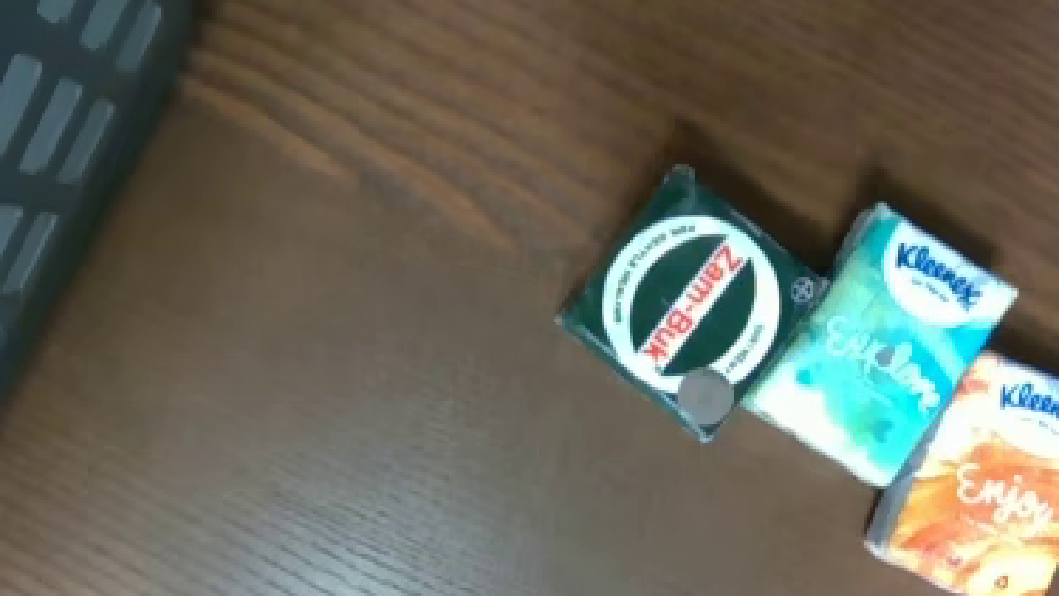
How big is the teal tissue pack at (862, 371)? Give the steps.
Actual size ≈ 7.3 cm
Edges: (814, 447), (944, 246)
Size in the image = √((944 − 814)² + (447 − 246)²) = 239 px
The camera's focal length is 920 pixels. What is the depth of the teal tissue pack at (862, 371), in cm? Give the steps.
Depth = focal length × actual size / size in the image = 920 × 7.3 / 239 = 28.1 cm
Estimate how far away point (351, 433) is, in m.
0.314
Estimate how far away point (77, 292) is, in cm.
31.2
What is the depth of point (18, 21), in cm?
20.1
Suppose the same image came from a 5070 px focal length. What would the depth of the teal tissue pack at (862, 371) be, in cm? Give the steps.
Depth = focal length × actual size / size in the image = 5070 × 7.3 / 239 = 154.9 cm
